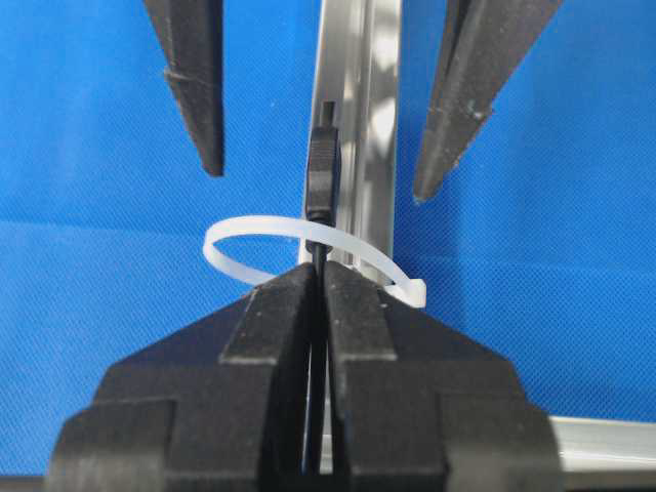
How far back from point (238, 269) is point (346, 122) along the optical axis? Reply in plain English.

Seen from the camera, point (346, 122) lies further off than point (238, 269) by about 1.8 inches.

Is distance camera to point (501, 231) smaller than 8 inches? Return a boolean.

false

For this image, is point (311, 86) less than 21 inches away from the camera? Return a boolean.

true

If you stretched a string from point (50, 394) straight to point (311, 86), how long would it be? Reply in plain English.

A straight line from point (50, 394) to point (311, 86) would be 5.9 inches long.

What is the depth value of point (95, 199)? Reply in plain English.

The estimated depth of point (95, 199) from the camera is 9.7 inches.

Quick one: depth of point (346, 88)? Reply in plain English.

From the lens, point (346, 88) is about 9.3 inches away.

Can you tell how far point (50, 394) is from the camera? Reply in plain English.

Measured from the camera, point (50, 394) is 8.6 inches away.

